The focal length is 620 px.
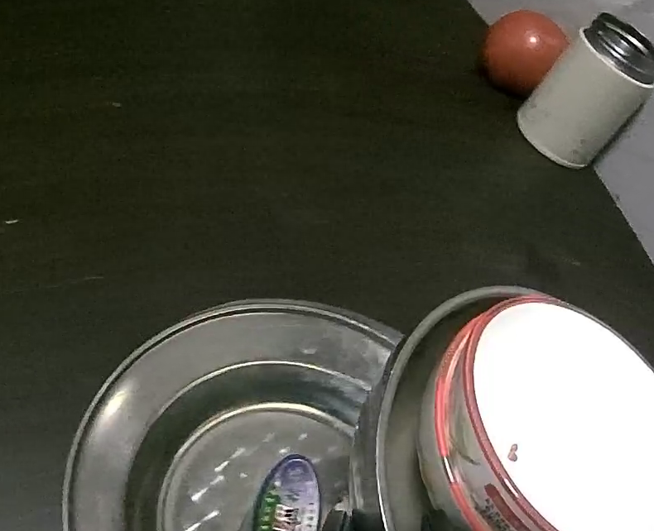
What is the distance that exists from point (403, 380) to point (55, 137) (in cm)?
24.5

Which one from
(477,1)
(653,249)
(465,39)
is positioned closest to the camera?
(653,249)

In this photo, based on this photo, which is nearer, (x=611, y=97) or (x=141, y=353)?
(x=141, y=353)

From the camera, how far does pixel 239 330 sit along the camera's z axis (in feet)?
0.775

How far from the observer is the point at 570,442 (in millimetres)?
152

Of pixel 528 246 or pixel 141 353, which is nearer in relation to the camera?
pixel 141 353

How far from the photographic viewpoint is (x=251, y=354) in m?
0.237

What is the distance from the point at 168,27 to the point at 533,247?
0.927 ft

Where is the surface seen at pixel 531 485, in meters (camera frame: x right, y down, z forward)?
(0.049, 0.052, 0.137)

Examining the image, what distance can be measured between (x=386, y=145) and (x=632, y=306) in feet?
0.630

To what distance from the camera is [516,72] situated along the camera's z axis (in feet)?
1.494

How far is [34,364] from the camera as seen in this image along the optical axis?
0.232 metres

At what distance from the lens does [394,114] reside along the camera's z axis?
16.17 inches

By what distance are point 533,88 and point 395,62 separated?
110 mm

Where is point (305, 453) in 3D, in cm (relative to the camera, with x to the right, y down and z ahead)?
(-0.9, 7.3, 23.5)

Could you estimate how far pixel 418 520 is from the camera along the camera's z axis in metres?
0.139

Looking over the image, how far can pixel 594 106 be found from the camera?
407mm

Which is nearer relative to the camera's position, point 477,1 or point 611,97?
point 611,97

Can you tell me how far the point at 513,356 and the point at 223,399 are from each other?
0.380ft

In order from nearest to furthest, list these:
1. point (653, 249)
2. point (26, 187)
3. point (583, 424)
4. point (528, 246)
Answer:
point (583, 424) → point (26, 187) → point (528, 246) → point (653, 249)

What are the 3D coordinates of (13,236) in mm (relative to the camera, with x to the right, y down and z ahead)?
(-146, -18, 264)

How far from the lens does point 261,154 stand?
1.132 ft

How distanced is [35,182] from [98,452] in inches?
6.23
